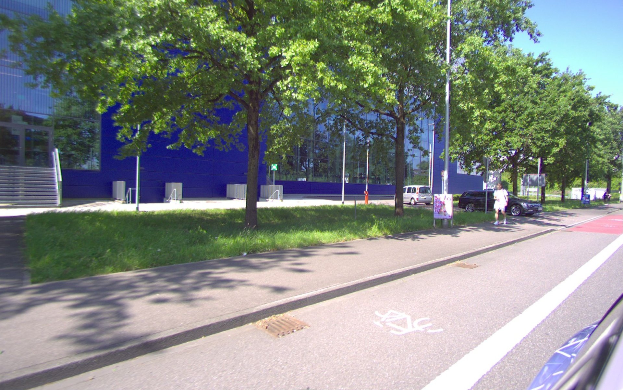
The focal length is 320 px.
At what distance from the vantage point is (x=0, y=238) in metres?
7.40

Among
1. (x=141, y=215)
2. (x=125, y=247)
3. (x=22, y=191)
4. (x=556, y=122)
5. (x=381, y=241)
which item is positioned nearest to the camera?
(x=125, y=247)

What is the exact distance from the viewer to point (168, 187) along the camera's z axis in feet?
72.1

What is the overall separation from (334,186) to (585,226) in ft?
100

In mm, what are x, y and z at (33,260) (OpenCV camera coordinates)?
(-4532, 1099, 5338)

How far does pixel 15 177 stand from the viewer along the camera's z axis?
51.4 feet

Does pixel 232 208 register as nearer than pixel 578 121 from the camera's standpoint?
Yes

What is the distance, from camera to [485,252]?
8315 millimetres

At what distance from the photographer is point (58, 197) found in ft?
50.8

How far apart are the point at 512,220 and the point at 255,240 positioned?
1380 centimetres

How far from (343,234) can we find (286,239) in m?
1.93

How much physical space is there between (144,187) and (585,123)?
124 feet

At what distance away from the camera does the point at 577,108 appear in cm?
2645

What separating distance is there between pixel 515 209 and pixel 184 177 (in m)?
21.8

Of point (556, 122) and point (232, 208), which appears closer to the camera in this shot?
point (232, 208)

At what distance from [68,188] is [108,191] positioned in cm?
204

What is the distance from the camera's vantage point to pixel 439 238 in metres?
9.43

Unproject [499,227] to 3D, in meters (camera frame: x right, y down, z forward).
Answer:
(7.47, 1.35, 12.55)

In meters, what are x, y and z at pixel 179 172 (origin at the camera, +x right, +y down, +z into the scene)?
(-9.24, -1.31, 23.29)

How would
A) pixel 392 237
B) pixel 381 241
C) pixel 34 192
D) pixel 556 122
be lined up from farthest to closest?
pixel 556 122 → pixel 34 192 → pixel 392 237 → pixel 381 241

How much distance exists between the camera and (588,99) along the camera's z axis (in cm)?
2434

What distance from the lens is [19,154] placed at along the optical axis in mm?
17631

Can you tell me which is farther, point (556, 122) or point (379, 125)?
point (556, 122)
